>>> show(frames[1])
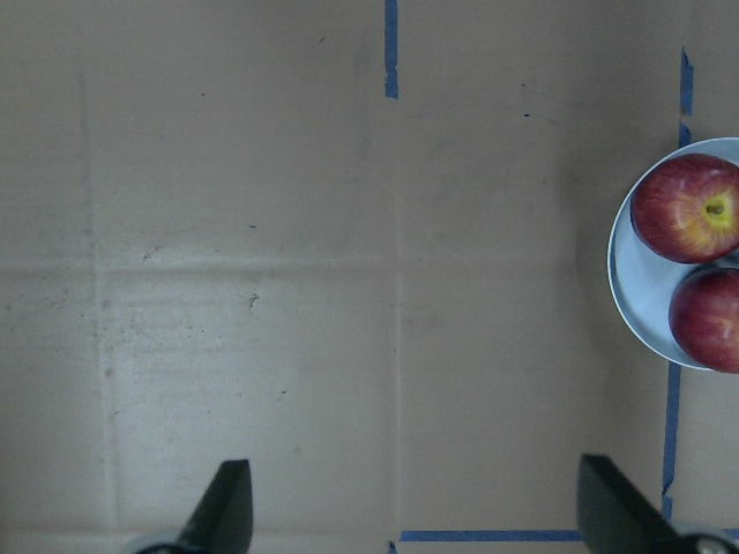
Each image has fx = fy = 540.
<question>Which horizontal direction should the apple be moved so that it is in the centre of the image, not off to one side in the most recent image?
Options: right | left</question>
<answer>left</answer>
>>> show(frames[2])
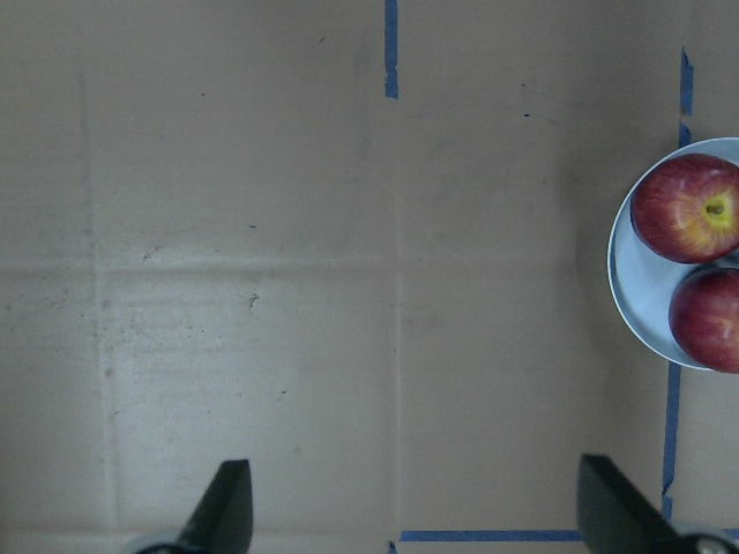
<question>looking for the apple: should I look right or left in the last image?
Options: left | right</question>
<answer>right</answer>
